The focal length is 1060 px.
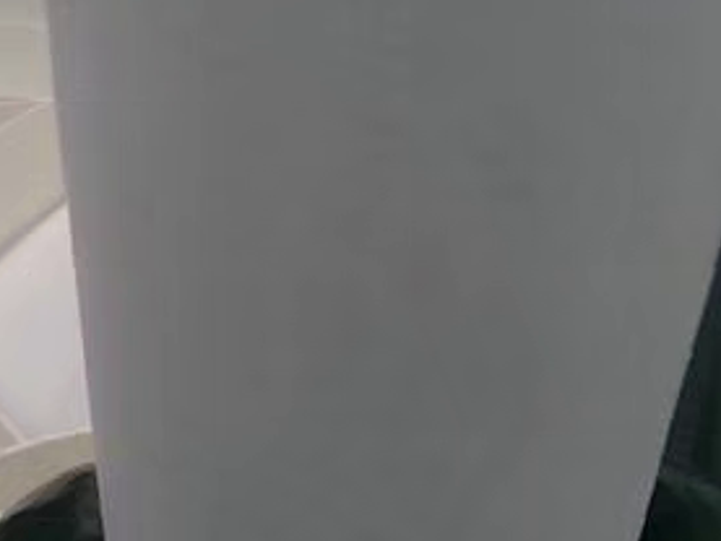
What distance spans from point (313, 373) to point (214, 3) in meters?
0.019

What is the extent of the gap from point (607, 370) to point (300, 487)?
1.7cm

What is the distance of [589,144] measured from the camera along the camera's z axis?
54mm

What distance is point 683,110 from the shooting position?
0.184 feet

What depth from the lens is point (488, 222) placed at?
0.173ft

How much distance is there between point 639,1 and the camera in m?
0.054

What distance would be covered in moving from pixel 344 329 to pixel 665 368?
1.9 centimetres

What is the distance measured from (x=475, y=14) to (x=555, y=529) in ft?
0.091

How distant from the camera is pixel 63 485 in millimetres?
71

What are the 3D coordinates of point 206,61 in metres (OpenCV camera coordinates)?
(-0.008, -0.010, 0.052)

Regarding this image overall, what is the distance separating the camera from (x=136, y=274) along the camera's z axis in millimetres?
55

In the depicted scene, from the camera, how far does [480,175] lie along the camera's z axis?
5.2 cm

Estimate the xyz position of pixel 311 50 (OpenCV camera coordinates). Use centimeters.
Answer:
(-0.2, -1.0, 5.1)

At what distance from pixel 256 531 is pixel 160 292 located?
0.046 ft

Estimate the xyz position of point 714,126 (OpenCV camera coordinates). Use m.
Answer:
(0.018, -0.007, 0.058)

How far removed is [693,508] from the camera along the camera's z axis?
7.1 cm

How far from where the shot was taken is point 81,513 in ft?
0.223
